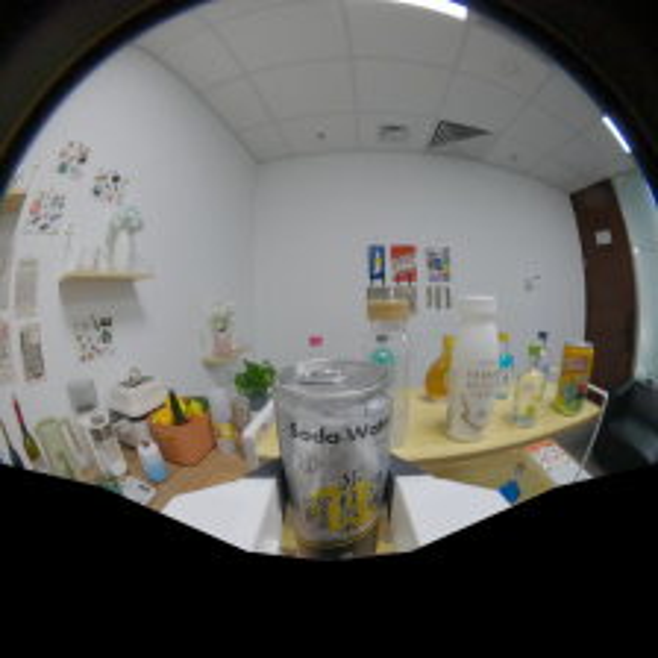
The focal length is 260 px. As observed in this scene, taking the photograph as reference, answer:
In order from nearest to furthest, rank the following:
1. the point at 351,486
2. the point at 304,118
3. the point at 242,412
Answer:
the point at 351,486
the point at 242,412
the point at 304,118

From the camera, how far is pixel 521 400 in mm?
219

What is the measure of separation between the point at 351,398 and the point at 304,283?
80.04 inches

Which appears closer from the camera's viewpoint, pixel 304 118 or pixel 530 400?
pixel 530 400

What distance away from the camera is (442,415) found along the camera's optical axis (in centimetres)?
29.1

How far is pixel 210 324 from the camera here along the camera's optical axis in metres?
1.423

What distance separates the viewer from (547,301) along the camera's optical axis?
1.797 meters

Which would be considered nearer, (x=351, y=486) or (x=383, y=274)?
(x=351, y=486)

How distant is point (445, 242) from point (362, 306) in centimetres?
88.8

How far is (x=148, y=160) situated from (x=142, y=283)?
1.904 feet

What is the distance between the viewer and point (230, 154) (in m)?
1.445

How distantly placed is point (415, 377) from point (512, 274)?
4.278 feet

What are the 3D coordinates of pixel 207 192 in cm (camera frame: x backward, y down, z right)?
(-126.3, -84.2, -74.1)

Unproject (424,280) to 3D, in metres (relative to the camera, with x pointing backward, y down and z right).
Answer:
(-1.938, -0.404, 0.764)

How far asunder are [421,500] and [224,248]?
177.1 cm

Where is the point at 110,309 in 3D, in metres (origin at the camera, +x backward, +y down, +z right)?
(-0.674, -0.077, -0.801)

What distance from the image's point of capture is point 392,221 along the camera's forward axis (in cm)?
191.5

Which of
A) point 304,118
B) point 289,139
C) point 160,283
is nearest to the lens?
point 160,283

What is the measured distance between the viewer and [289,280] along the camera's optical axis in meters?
2.074

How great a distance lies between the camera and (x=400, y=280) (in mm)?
1963

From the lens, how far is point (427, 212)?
186.7 cm

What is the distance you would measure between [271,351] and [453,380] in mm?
2039

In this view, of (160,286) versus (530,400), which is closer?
(530,400)
